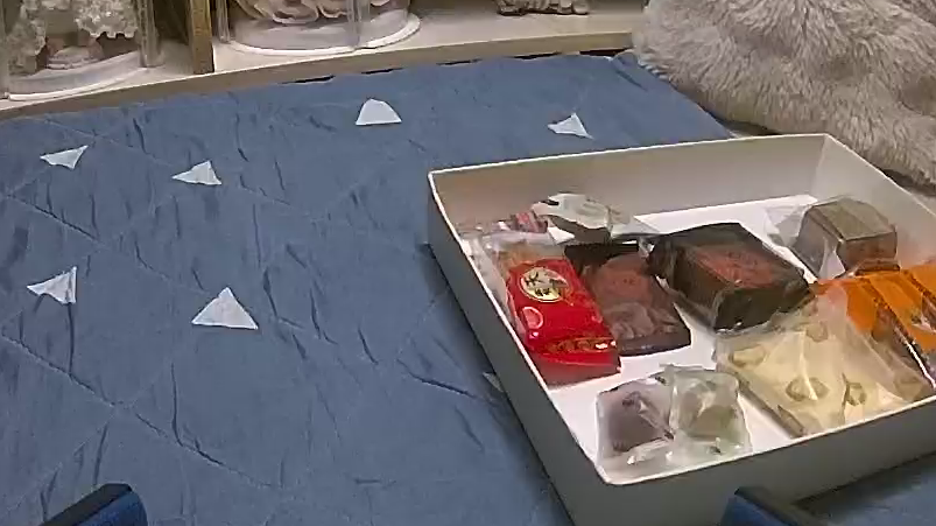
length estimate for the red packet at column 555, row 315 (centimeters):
7
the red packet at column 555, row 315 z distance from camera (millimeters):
459
